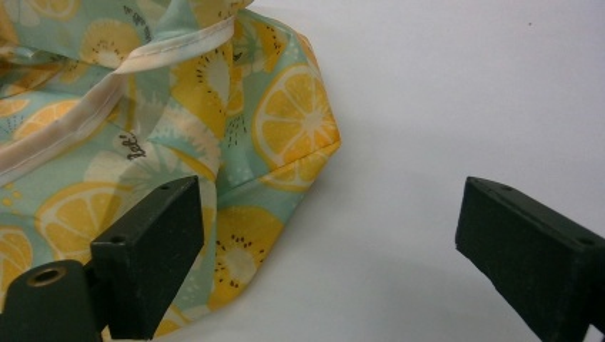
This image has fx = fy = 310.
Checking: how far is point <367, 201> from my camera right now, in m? Around 0.151 metres.
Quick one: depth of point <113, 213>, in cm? Around 7.9 centimetres.
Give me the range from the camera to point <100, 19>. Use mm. Around 171 millimetres.
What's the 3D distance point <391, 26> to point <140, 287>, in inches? Around 9.1 inches.
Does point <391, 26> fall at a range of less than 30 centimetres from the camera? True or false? True.
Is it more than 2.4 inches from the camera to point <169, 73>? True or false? True.
